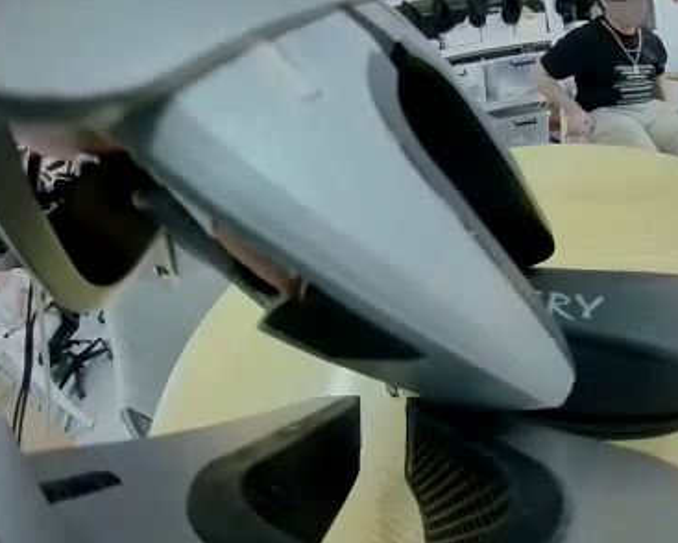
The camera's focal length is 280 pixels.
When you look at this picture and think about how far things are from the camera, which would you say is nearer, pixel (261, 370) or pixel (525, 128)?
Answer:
Looking at pixel (261, 370) and pixel (525, 128), the camera sits closer to pixel (261, 370).
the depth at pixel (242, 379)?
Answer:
Judging by eye, pixel (242, 379) is 0.202 m from the camera.
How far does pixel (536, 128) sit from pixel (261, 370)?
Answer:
The distance separating pixel (261, 370) and pixel (536, 128) is roughly 2.474 m.
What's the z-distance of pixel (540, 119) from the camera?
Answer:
Along the camera's viewing axis, pixel (540, 119) is 1.628 m out.
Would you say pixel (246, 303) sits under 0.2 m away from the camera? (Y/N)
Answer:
N
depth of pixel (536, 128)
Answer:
The camera is separated from pixel (536, 128) by 1.680 m.
